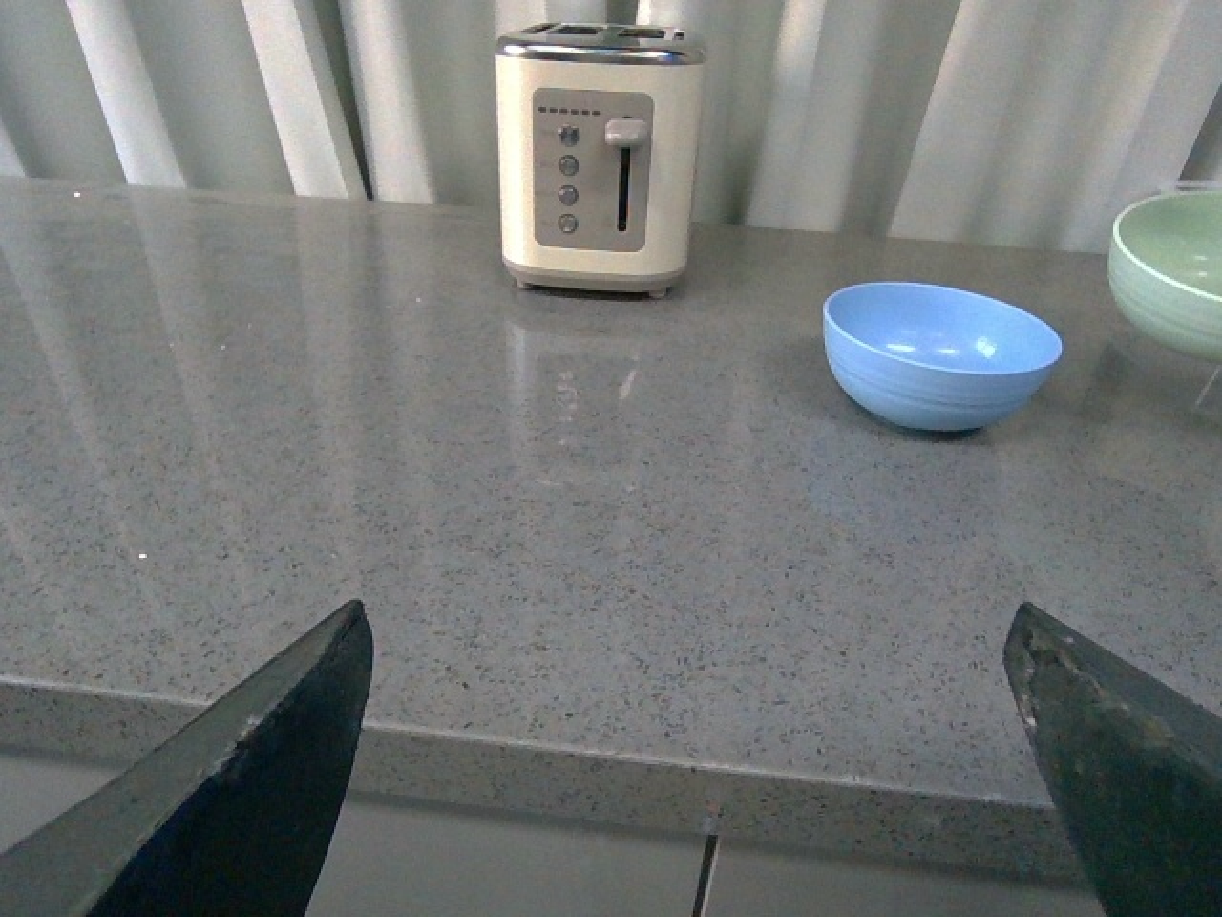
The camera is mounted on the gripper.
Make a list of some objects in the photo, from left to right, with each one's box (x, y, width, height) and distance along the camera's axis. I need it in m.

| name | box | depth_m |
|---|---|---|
| cream toaster | [495, 23, 210, 273] | 0.524 |
| blue bowl | [823, 283, 239, 149] | 0.499 |
| green bowl | [1107, 191, 115, 172] | 0.474 |

